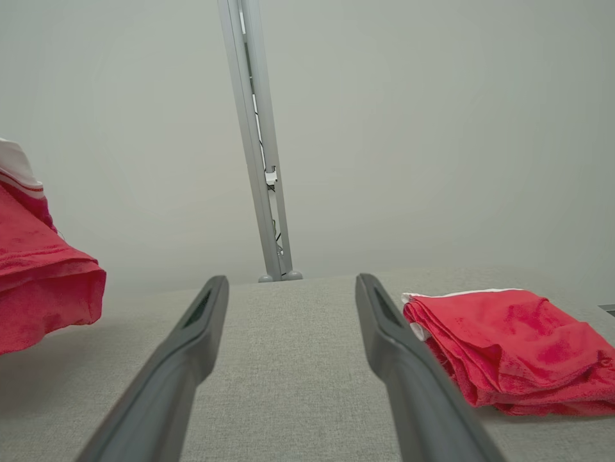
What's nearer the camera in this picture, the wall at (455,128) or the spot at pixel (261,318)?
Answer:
The spot at pixel (261,318), I think.
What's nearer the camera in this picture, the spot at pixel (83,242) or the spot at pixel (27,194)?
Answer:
The spot at pixel (27,194), I think.
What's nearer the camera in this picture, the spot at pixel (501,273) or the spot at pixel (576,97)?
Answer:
The spot at pixel (501,273), I think.
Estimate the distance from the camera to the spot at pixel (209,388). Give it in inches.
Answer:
It's roughly 10.8 inches from the lens.
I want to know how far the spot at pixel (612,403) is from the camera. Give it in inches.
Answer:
Its depth is about 8.8 inches.
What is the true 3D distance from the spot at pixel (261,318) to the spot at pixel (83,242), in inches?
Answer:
Estimated: 23.7 inches.
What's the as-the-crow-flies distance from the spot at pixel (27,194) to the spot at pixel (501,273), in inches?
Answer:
22.5 inches
